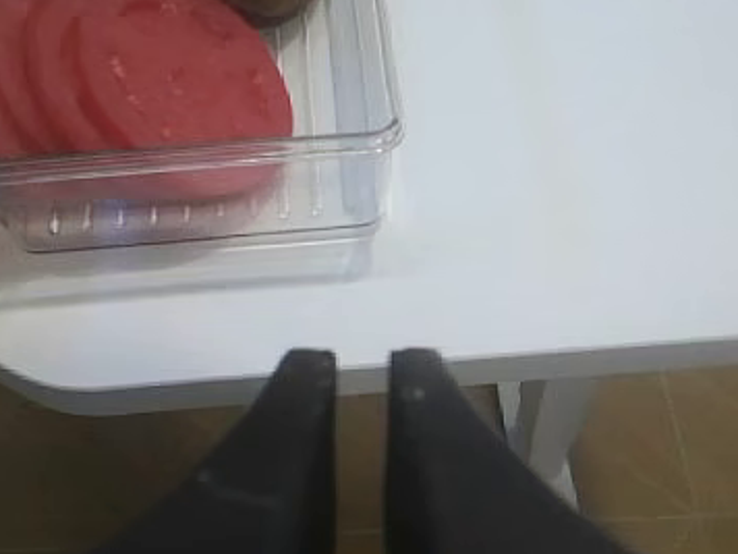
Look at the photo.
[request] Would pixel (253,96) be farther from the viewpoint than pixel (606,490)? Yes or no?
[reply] No
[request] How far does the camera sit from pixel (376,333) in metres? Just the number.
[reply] 0.313
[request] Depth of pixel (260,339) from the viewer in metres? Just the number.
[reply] 0.312
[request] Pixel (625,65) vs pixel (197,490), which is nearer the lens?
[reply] pixel (197,490)
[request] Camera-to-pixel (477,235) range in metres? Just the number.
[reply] 0.336
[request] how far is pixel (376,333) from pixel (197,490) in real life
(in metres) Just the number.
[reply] 0.230
